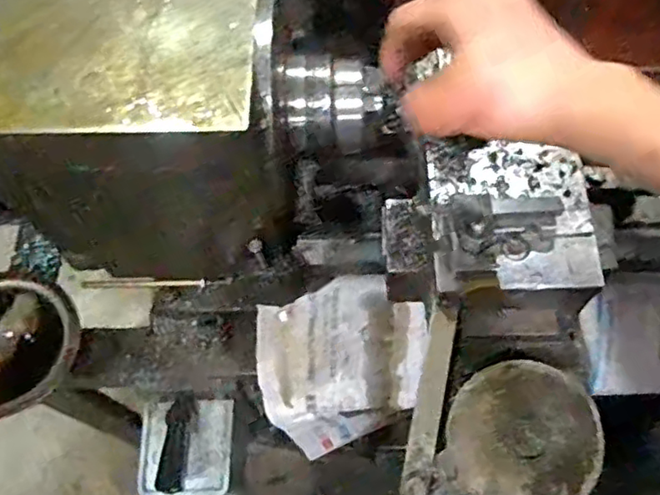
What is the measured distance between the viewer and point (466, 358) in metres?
0.455

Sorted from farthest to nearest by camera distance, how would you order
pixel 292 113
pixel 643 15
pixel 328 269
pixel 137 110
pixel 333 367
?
pixel 643 15 > pixel 333 367 > pixel 328 269 > pixel 292 113 > pixel 137 110

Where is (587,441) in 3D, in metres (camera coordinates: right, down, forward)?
(0.166, 0.124, 0.392)

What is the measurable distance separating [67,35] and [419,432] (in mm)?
330

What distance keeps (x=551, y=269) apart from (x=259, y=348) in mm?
298

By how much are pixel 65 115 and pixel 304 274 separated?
22.2 centimetres

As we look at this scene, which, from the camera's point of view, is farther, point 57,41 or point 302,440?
point 302,440

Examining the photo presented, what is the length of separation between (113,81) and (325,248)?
20.5 cm

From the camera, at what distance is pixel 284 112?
429 mm

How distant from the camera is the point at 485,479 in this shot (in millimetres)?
391

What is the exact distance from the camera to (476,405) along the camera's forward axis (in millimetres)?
410

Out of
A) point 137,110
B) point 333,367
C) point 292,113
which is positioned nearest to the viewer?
point 137,110

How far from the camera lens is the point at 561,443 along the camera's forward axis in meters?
0.394

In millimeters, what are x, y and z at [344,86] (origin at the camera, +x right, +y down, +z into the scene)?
(10, -108, 431)

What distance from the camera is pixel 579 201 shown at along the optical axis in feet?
1.433

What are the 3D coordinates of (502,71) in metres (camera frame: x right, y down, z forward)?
(0.084, -0.085, 0.304)

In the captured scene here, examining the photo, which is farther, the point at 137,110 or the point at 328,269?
the point at 328,269

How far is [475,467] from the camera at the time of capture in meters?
0.395

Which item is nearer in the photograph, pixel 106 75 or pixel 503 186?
pixel 106 75

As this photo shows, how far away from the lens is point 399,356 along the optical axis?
0.591 m

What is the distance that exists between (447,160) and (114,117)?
22.6 centimetres

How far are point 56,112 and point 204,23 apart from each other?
0.333 ft

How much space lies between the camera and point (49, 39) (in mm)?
404
